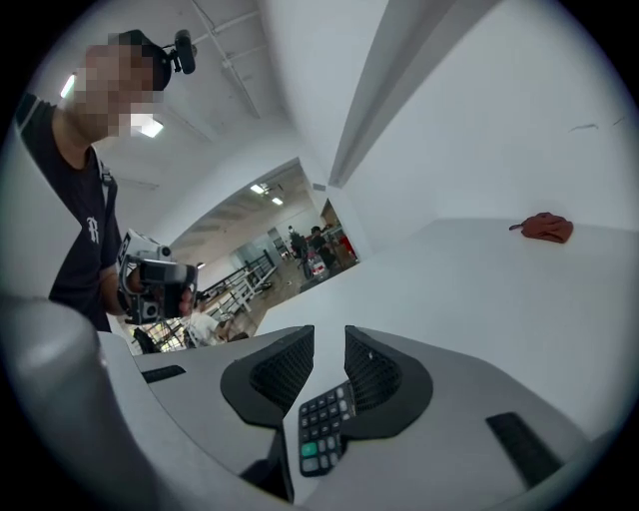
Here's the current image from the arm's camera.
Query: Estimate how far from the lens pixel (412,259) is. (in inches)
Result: 18.4 inches
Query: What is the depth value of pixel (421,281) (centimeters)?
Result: 34.6 centimeters
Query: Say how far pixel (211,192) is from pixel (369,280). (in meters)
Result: 2.385 meters
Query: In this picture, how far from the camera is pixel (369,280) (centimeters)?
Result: 49.2 centimeters
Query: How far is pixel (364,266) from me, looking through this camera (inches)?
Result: 24.1 inches
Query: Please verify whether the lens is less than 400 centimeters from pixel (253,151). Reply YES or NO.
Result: YES
